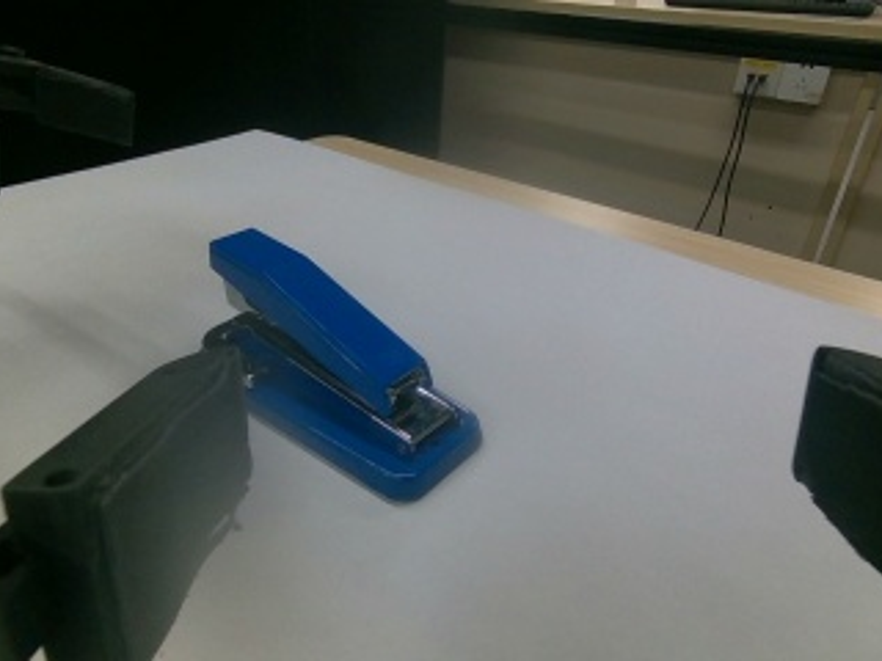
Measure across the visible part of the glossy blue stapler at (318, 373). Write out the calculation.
Real size ≈ 5.9 cm
Edges: (274, 425), (370, 315)
Size in the image = √((370 - 274)² + (425 - 315)²) = 146 px
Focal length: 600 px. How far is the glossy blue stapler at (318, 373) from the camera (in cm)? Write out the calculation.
Distance from the camera = focal length × real size / size in the image = 600 × 5.9 / 146 = 24.2 cm
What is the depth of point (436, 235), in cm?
40.8
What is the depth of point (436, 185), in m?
0.492
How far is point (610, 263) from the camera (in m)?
0.377
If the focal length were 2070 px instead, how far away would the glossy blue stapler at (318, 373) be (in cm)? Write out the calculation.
Distance from the camera = focal length × real size / size in the image = 2070 × 5.9 / 146 = 83.7 cm
